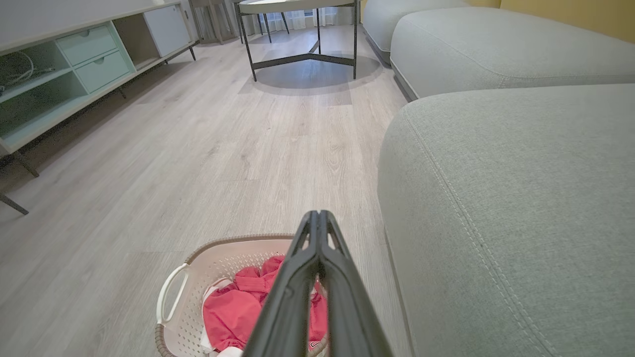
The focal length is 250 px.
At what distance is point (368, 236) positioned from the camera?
0.665 m

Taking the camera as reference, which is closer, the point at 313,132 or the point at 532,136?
the point at 532,136

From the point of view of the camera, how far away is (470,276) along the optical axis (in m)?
0.255

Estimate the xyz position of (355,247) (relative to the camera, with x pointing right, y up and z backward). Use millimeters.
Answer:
(103, -183, -642)

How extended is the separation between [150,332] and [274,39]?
10.758 ft

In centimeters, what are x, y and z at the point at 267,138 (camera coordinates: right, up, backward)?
(-23.0, 18.5, -114.3)

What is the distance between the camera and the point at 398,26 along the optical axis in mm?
1427

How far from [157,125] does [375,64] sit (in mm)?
1532

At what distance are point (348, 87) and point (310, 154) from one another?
756 millimetres

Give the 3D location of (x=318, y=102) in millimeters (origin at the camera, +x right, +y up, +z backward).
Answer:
(10, 434, -1411)

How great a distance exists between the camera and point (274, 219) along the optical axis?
0.750 metres

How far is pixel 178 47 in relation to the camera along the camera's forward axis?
2243 mm

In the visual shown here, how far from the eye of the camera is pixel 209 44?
10.582ft

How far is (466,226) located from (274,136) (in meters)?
0.981

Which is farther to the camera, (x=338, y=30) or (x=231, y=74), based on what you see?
(x=338, y=30)

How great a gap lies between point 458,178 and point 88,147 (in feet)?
5.690

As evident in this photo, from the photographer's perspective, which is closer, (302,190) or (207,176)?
(302,190)

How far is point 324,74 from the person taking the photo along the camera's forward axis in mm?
1797

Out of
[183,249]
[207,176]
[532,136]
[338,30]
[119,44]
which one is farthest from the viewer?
[338,30]

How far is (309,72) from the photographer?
186.9 centimetres

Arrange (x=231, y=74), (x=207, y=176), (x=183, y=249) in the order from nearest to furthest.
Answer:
1. (x=183, y=249)
2. (x=207, y=176)
3. (x=231, y=74)

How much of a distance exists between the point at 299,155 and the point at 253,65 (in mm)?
1121

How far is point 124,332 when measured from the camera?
535 mm
